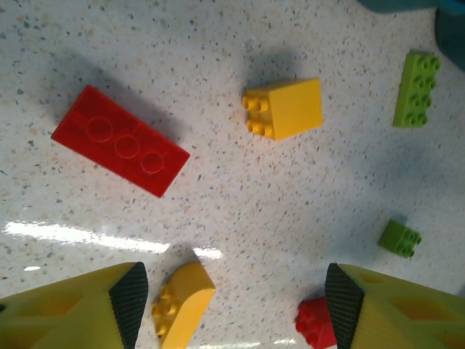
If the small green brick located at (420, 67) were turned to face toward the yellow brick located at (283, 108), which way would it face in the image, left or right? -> left
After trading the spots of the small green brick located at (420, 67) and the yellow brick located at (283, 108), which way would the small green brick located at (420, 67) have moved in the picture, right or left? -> left
